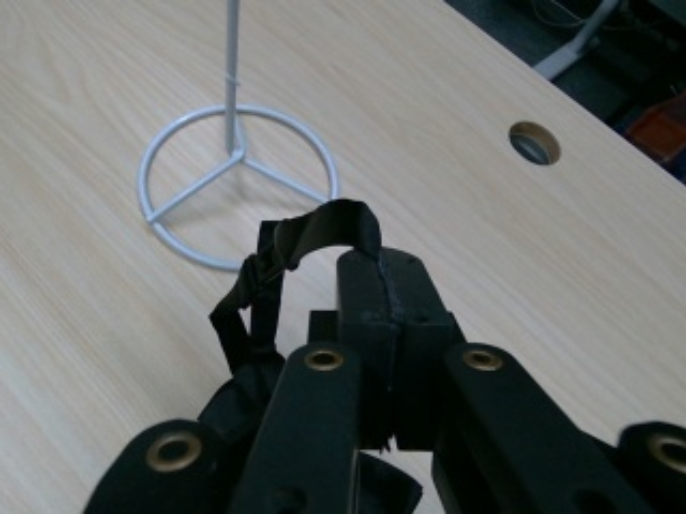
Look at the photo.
Out of the spot at <374, 307> and the spot at <39, 444>, which one is the farther away?
A: the spot at <39, 444>
B: the spot at <374, 307>
A

How far back from the lens is the spot at <438, 422>?
A: 8 centimeters
B: 15 centimeters
C: 27 centimeters
D: 51 centimeters
A

What is the distance between the camera and the spot at <556, 176>?
A: 25 centimeters
B: 39 centimeters
B

Depth estimate for the spot at <612, 73>, please.
A: 154 centimeters
B: 326 centimeters
A

The spot at <663, 185> is how far from the camera?
A: 42 centimeters
B: 23 centimeters
A

What's the depth to the spot at <314, 429>?
A: 6 centimeters
B: 11 centimeters
C: 3 centimeters
D: 2 centimeters
A

Between the spot at <438, 422> and the spot at <663, 185>, how far is it?
A: 44 centimeters
B: 5 centimeters
C: 10 centimeters
D: 21 centimeters
A

